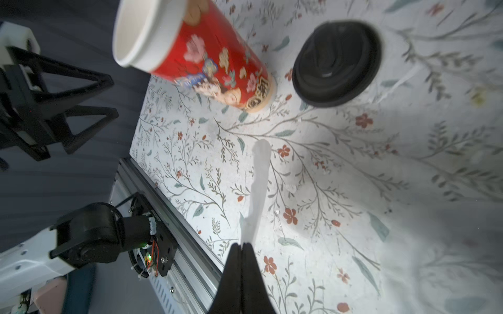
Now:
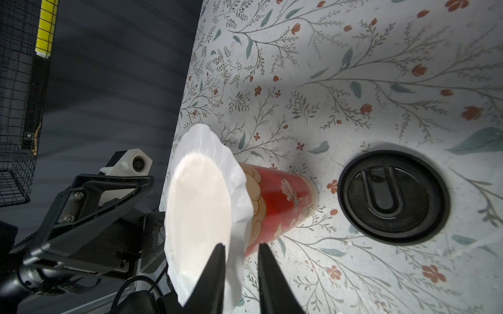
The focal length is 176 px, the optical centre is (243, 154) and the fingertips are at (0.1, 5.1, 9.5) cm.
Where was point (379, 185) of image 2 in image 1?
[325, 48]
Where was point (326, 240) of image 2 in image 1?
[280, 124]
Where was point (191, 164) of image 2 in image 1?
out of view
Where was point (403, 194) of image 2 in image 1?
[343, 46]
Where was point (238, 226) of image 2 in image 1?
out of view
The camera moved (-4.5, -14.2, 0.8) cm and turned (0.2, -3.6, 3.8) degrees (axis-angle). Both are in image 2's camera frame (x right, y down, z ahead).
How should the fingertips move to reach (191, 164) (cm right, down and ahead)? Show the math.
Same point in image 1: out of view, so can't triangulate
Depth by eye ≈ 13.5 cm
Right of the camera = (x − centre x) × depth / focal length = (191 − 243) × 13.5 / 176 = -4.0 cm
Down from the camera = (y − centre y) × depth / focal length = (164 − 154) × 13.5 / 176 = 0.8 cm
From the fingertips = (right, down, depth) − fingertips = (-4.0, 0.8, 13.5) − (0.1, 5.1, 9.5) = (-4.1, -4.3, 4.0) cm
Between the fingers? no
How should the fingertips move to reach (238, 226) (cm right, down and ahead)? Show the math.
Same point in image 1: out of view, so can't triangulate
Depth by eye ≈ 9.8 cm
Right of the camera ≈ -0.3 cm
Down from the camera ≈ 3.7 cm
From the fingertips = (right, down, depth) − fingertips = (-0.3, 3.7, 9.8) − (0.1, 5.1, 9.5) = (-0.4, -1.4, 0.3) cm
Between the fingers? maybe
